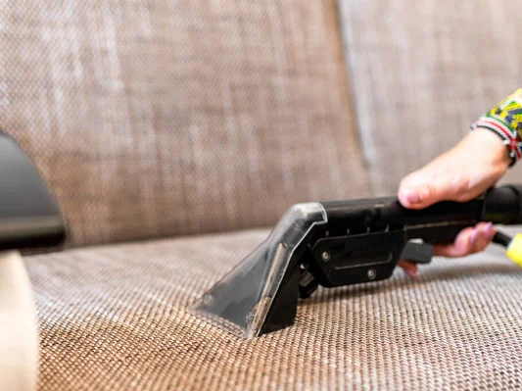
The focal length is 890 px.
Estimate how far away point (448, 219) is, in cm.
87.7
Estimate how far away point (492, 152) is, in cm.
91.3
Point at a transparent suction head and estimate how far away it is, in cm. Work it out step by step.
Position in the image: (259, 275)
Edge pixels: (217, 325), (316, 203)
Span in the image = √((316 − 217)² + (325 − 203)²) = 157 px
Actual span ≈ 13.4 cm
Distance from the camera = focal length × actual span / span in the image = 890 × 13.4 / 157 = 76.0 cm
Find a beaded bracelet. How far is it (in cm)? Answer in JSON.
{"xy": [517, 124], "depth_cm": 91.5}
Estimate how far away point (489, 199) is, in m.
0.894
